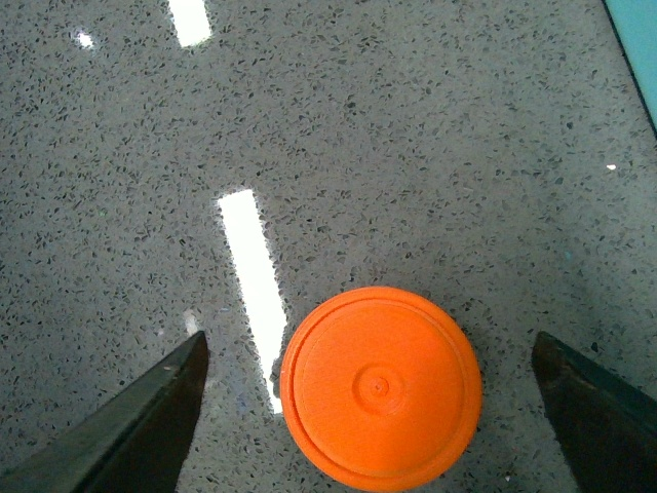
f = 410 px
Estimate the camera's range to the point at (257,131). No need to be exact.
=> about 18 cm
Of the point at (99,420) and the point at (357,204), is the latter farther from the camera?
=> yes
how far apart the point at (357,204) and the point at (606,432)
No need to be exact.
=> about 12 cm
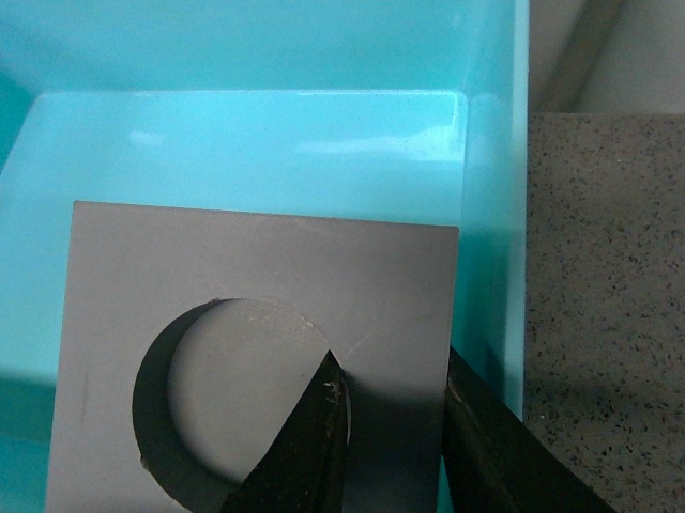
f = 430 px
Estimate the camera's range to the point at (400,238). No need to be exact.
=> about 9 cm
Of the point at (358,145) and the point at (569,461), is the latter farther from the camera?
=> no
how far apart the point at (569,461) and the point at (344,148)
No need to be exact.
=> about 18 cm
